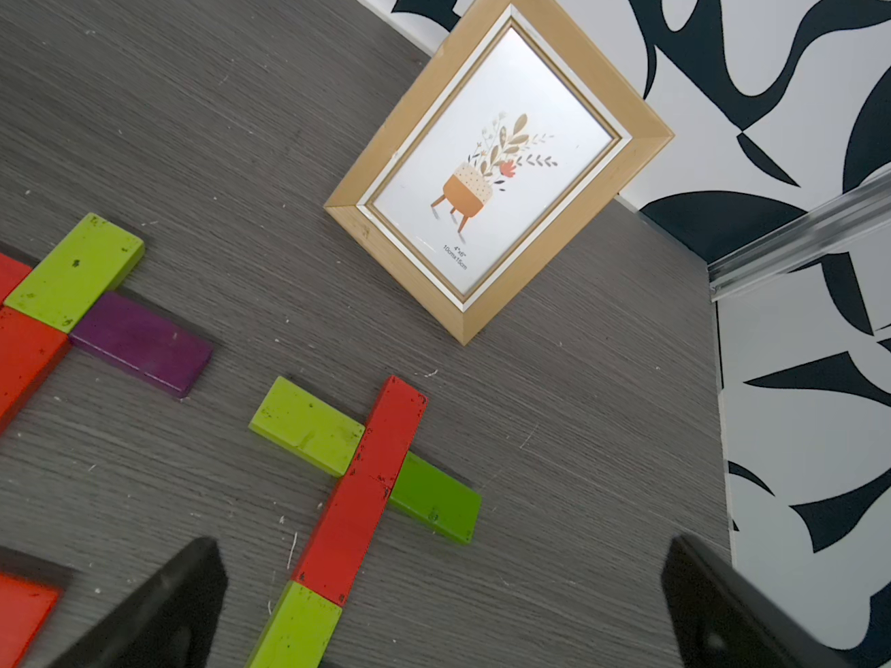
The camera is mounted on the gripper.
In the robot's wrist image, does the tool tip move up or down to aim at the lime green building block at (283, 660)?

down

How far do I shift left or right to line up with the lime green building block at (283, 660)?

left by 81 millimeters

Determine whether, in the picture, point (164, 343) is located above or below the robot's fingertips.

above

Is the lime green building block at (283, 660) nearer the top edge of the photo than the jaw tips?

no

